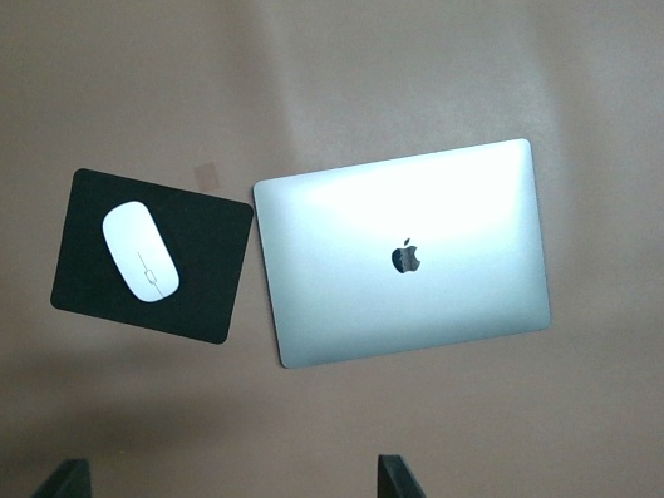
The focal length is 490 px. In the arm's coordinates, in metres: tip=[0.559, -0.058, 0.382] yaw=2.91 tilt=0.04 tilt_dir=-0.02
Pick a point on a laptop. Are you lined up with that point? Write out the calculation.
Laptop: at (393, 256)
Where the gripper would land: (272, 306)
Offset right in the image ~ 0.133 m
Offset up in the image ~ 0.053 m
Image right, in the arm's axes = (cos(yaw), sin(yaw)) = (cos(2.91), sin(2.91)) = (-0.973, 0.230)
Image up, in the arm's axes = (-sin(yaw), cos(yaw)) = (-0.230, -0.973)
Move = offset right * image right + offset up * image up = 0.133 * (-0.973, 0.230) + 0.053 * (-0.230, -0.973) = (-0.142, -0.021) m
Target = tip + move = (0.559, -0.058) + (-0.142, -0.021) = (0.417, -0.079) m
Distance to move = sqrt((-0.142)**2 + (-0.021)**2) = 0.144 m
Lined up (within 0.02 m)? 0.144 >= 0.02, so no
